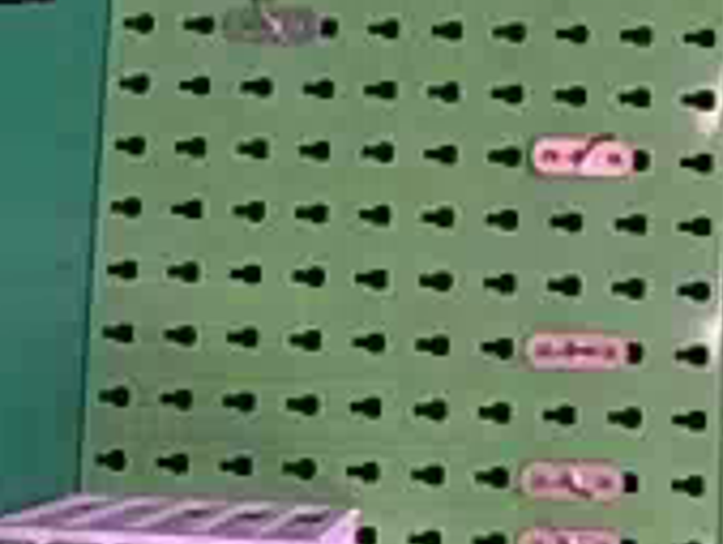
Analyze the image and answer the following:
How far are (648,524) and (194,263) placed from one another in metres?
0.41

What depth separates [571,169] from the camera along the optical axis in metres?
0.70

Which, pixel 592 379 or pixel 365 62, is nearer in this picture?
pixel 592 379

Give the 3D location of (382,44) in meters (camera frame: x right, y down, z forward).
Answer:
(0.020, -0.179, 0.742)

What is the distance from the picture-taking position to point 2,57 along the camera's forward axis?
0.63 meters

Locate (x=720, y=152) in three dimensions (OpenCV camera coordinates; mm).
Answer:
(280, -93, 692)

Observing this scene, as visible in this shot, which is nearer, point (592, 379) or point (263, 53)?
point (592, 379)

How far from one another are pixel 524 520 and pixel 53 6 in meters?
0.51

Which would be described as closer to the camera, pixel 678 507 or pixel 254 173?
pixel 678 507

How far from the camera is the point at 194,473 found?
73.3cm

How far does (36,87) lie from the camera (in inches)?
26.48

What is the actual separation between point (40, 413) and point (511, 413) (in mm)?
342

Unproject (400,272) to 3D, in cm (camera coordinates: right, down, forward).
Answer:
(3.2, 0.0, 72.3)

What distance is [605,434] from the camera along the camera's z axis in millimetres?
685

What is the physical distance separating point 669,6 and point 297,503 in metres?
0.48

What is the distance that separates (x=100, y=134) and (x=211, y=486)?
0.29 meters

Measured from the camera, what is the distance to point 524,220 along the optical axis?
0.71 m

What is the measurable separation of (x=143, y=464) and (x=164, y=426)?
34 mm

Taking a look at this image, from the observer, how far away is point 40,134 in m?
0.68

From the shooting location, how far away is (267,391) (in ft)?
2.40

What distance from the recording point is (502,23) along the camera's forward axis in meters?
0.73
